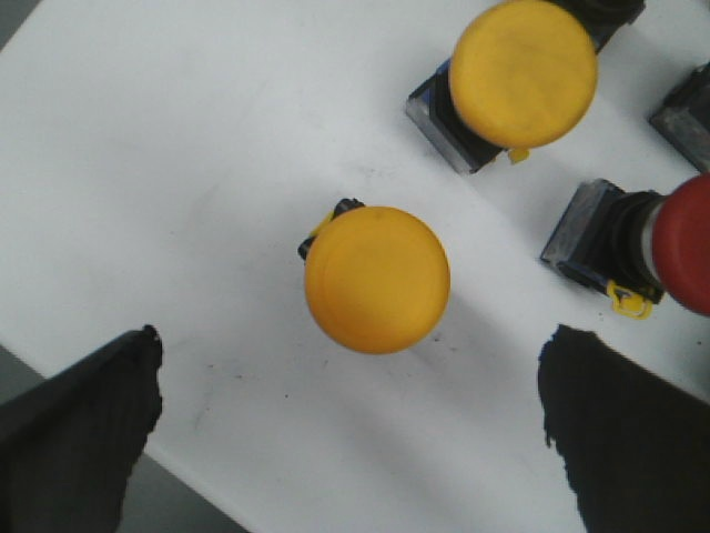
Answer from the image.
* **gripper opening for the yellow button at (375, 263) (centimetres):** 3.7
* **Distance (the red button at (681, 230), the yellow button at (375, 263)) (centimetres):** 8.0
